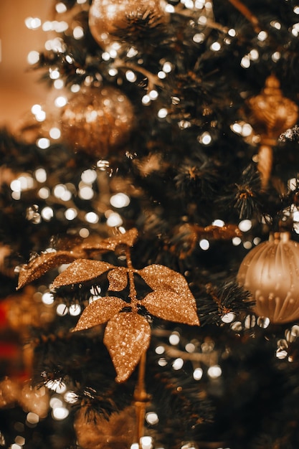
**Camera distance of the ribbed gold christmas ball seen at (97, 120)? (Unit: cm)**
75.0cm

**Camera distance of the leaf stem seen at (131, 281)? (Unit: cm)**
61.0cm

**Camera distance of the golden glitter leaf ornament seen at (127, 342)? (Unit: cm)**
56.2cm

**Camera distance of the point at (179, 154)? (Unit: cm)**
80.6cm

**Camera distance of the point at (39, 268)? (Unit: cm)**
63.6cm

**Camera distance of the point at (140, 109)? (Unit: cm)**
85.8cm

